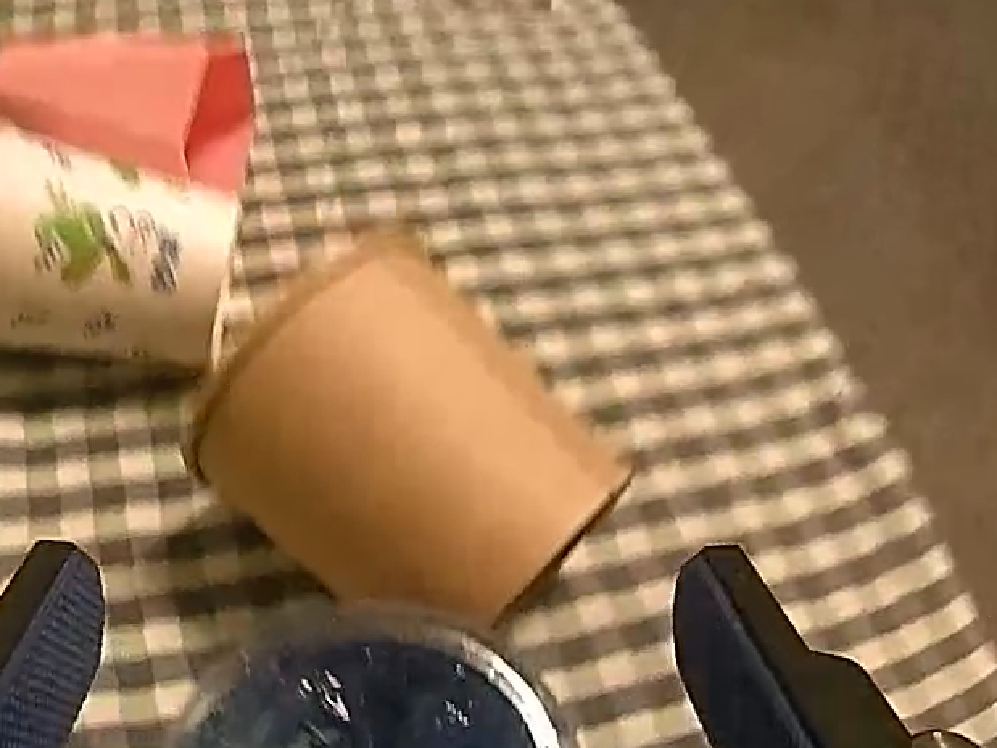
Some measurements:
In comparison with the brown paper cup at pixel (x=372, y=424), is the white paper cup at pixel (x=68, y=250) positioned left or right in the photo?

left

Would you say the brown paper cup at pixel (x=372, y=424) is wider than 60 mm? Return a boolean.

true

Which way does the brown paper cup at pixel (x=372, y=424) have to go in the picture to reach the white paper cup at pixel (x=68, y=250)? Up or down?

up

